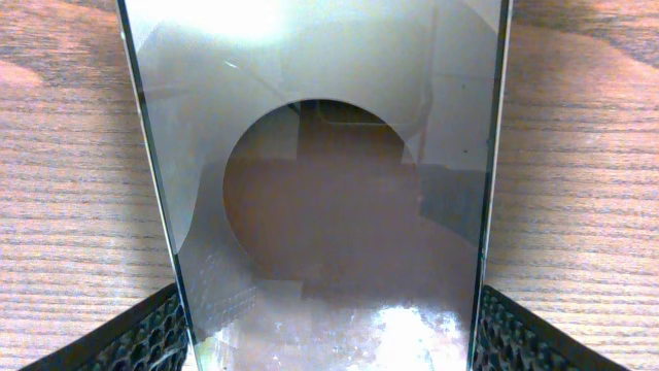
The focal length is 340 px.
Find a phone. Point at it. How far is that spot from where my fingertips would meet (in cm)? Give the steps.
Where the fingertips would meet: at (328, 304), depth ≈ 9.5 cm
Phone: at (319, 103), depth ≈ 7.9 cm
Forward = object depth - fingertip depth = 7.9 - 9.5 = -1.6 cm
Right of the fingertips ≈ -0.2 cm
Down from the fingertips ≈ -5.3 cm
Straight-line distance = √(forward² + right² + down²) = √((-1.6)² + (-0.2)² + (-5.3)²) = 5.5 cm
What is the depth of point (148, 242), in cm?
9.3
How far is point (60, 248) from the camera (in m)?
0.09
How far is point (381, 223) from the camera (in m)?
0.09
